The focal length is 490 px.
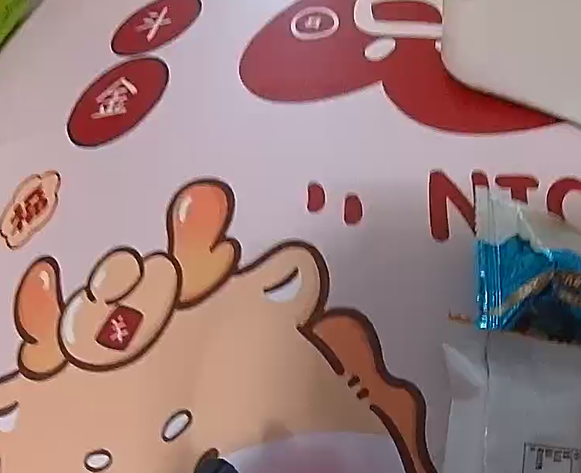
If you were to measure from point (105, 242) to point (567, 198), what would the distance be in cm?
18.0

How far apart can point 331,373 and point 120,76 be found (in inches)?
7.67

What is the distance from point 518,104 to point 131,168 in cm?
16.9

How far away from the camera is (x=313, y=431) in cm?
13.4

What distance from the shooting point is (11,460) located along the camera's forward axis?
5.70 inches

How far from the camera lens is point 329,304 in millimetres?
155

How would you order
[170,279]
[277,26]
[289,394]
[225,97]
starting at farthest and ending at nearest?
1. [277,26]
2. [225,97]
3. [170,279]
4. [289,394]

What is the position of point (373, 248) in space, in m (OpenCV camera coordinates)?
(0.028, 0.004, 0.164)

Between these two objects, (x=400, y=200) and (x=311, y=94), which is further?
(x=311, y=94)

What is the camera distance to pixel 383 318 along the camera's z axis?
15.0 centimetres

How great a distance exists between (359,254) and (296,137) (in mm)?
61

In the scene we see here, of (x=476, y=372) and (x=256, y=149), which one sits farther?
(x=256, y=149)

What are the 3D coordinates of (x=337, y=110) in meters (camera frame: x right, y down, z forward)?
(0.017, -0.053, 0.201)

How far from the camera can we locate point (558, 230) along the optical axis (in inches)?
5.12

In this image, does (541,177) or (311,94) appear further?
(311,94)

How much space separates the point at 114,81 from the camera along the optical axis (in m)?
0.24

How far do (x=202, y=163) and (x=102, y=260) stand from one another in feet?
0.18

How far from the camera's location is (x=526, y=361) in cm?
11.9

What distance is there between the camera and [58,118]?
235mm

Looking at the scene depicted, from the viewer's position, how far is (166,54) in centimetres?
24.5

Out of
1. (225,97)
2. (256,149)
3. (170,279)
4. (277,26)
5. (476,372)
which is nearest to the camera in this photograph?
(476,372)

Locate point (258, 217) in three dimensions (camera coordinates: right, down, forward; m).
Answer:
(-0.012, -0.007, 0.177)

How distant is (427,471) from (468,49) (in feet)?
0.52
